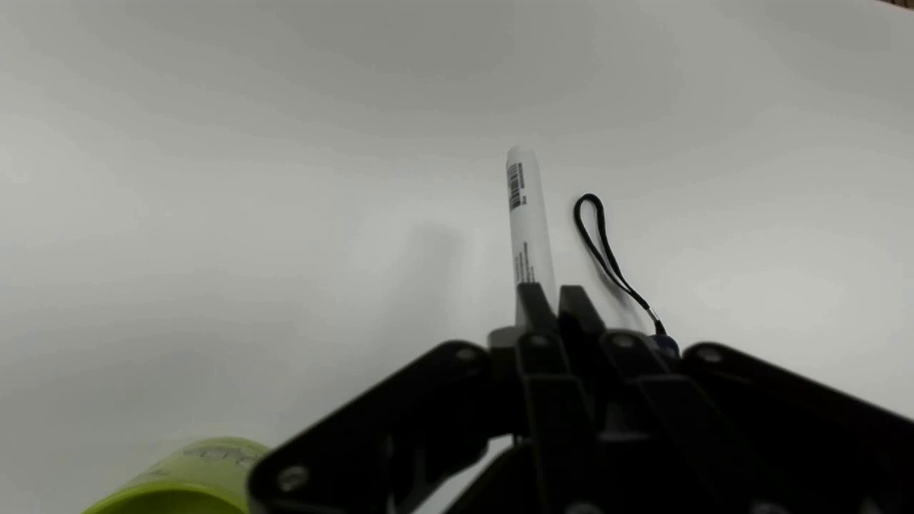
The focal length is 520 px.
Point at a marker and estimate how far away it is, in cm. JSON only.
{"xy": [531, 248], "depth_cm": 19.3}
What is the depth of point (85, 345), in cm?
26.9
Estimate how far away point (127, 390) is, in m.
0.27
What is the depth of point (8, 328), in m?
0.26
